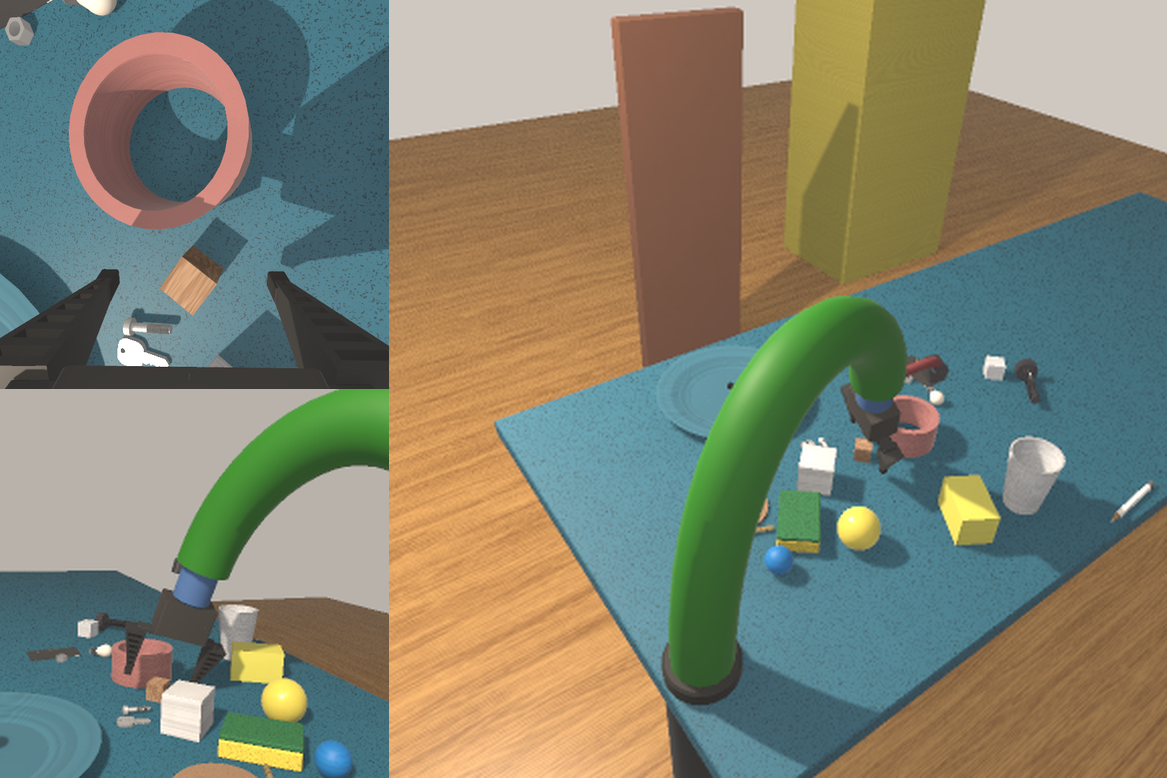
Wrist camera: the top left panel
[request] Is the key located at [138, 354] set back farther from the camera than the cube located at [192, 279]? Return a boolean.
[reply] true
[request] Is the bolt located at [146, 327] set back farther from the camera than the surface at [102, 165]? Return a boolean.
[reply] true
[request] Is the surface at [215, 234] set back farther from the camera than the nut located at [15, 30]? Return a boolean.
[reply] false
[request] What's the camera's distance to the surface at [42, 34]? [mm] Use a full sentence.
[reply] The camera is separated from the surface at [42, 34] by 191 mm.
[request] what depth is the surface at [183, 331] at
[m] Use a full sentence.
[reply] Relative to the camera, the surface at [183, 331] sits at a depth of 0.178 m.
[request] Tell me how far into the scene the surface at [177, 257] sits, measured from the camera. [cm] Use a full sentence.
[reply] The range from the camera to the surface at [177, 257] is 17.5 cm.
